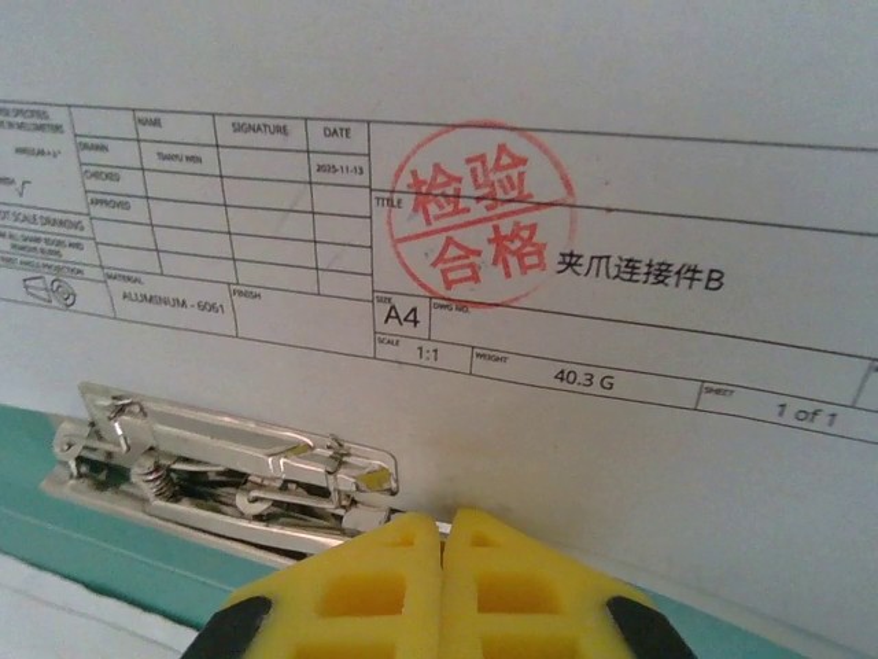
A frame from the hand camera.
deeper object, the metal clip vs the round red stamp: The metal clip.
